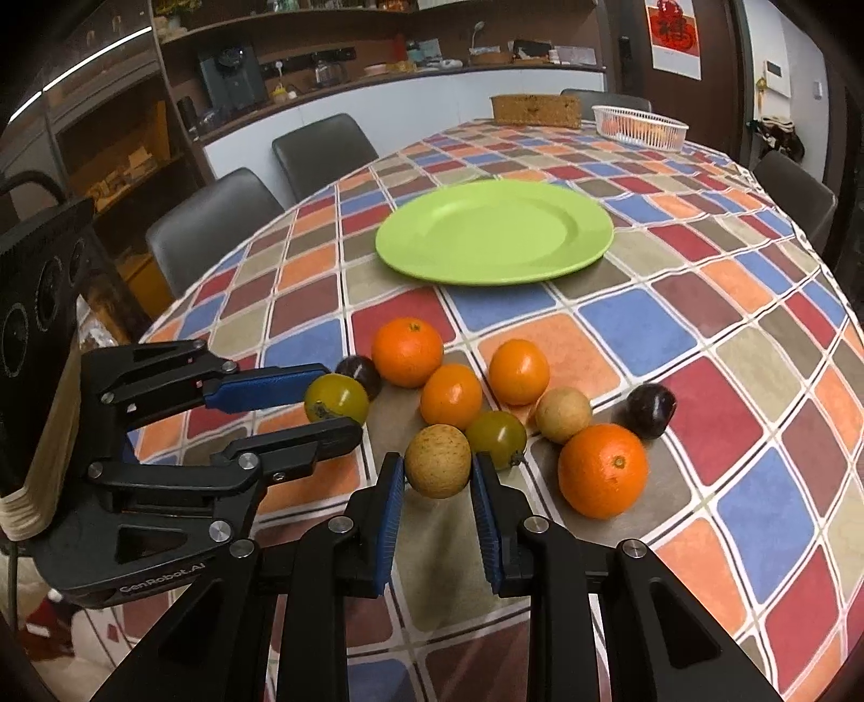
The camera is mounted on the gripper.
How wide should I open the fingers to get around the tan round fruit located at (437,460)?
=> About 2.3 cm.
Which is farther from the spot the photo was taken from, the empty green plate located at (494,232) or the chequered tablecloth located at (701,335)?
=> The empty green plate.
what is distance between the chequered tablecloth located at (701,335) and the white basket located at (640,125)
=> About 71.1 cm.
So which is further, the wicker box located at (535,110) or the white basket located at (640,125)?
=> The wicker box.
